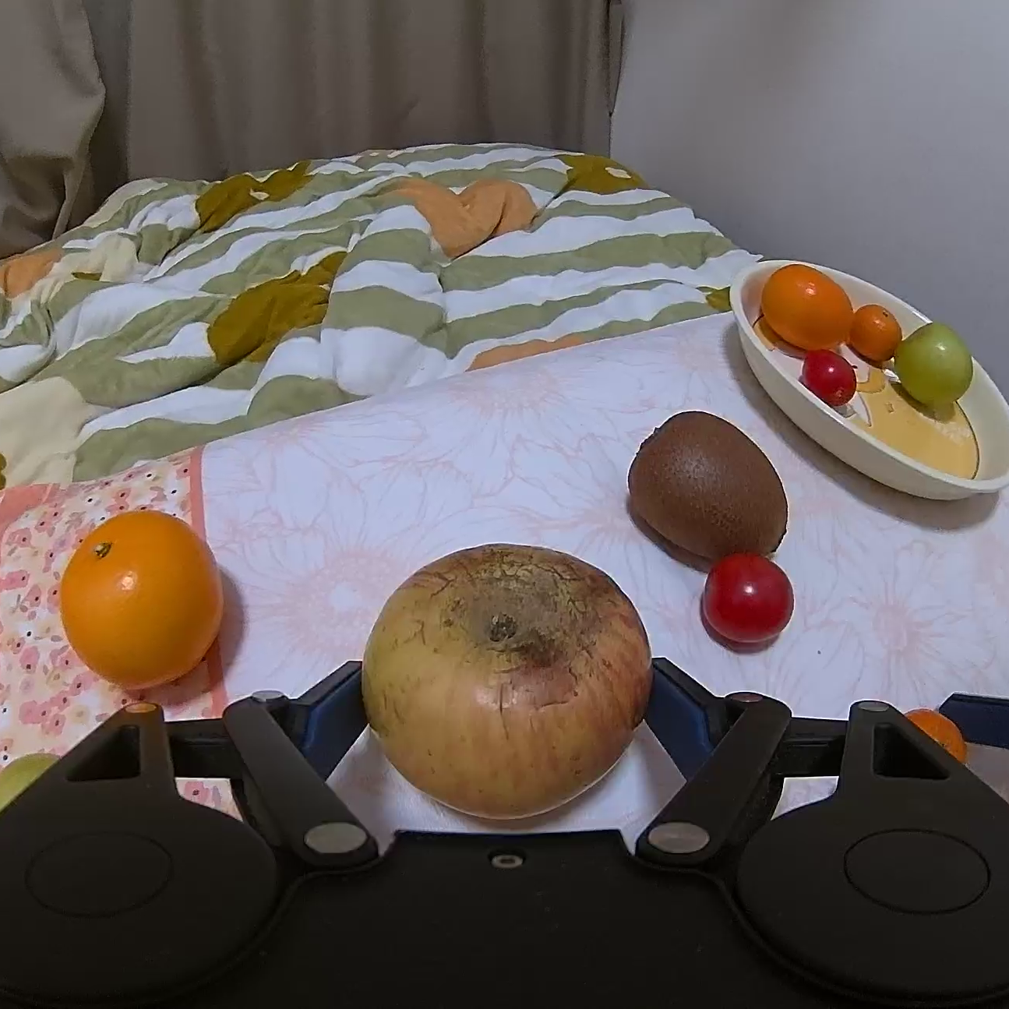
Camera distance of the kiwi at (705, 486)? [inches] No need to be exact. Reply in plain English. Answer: The distance between the lens and the kiwi at (705, 486) is 8 inches.
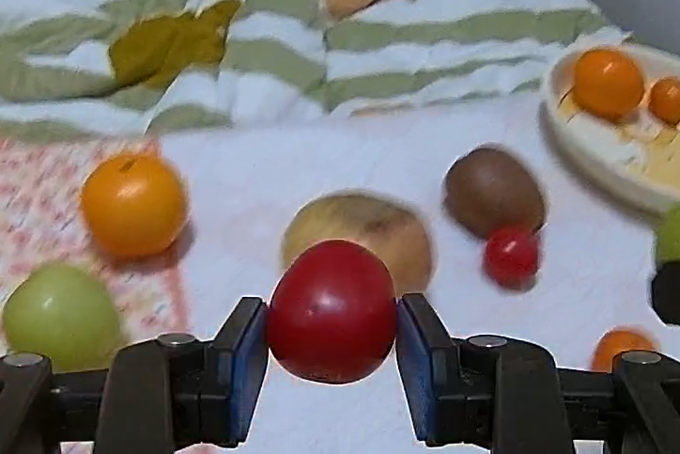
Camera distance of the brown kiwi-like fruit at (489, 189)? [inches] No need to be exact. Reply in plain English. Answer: The distance between the lens and the brown kiwi-like fruit at (489, 189) is 15 inches.
